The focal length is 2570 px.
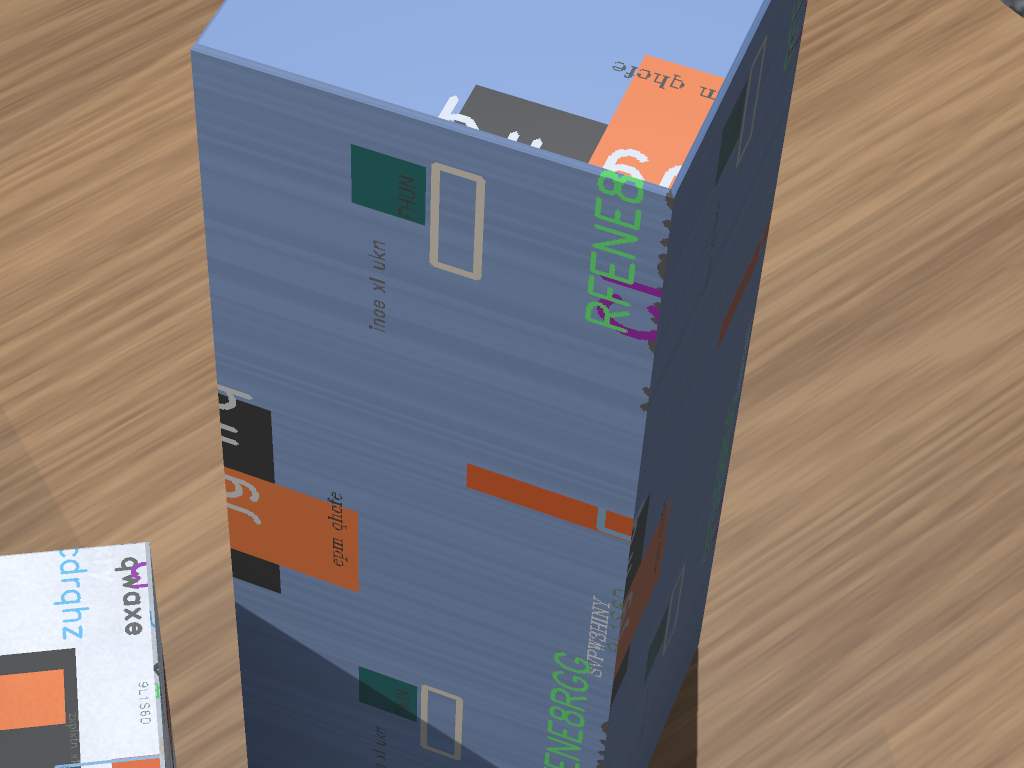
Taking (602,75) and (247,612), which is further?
(247,612)

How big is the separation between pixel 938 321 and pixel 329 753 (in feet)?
0.66

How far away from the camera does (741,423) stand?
592 mm

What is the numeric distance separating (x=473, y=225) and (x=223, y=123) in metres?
0.04

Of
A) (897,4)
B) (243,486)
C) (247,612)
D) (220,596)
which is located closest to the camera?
(243,486)

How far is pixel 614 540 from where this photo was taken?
0.41 m

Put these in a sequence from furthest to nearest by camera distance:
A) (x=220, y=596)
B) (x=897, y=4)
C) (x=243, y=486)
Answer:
(x=897, y=4) > (x=220, y=596) > (x=243, y=486)

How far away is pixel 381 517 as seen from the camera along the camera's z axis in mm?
432

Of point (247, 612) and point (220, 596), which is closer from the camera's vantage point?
point (247, 612)

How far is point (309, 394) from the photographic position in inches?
16.28

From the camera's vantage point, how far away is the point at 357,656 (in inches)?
18.41

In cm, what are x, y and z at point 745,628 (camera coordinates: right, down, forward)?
(5.1, 5.3, 55.6)

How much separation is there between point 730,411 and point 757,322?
0.14 metres

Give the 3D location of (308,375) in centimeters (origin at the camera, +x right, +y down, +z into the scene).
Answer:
(-3.2, -0.1, 41.0)

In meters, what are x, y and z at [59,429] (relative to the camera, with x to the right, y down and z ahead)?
(-0.103, 0.010, 0.583)

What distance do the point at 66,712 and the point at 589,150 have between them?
0.15 metres

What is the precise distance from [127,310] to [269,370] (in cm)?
20.1

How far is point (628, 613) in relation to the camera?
43.3 cm

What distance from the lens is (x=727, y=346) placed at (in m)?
0.45

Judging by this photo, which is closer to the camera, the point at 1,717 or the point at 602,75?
the point at 602,75

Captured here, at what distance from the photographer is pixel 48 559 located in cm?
46.4

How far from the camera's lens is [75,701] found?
445 millimetres

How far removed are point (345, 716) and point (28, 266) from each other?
17.9cm
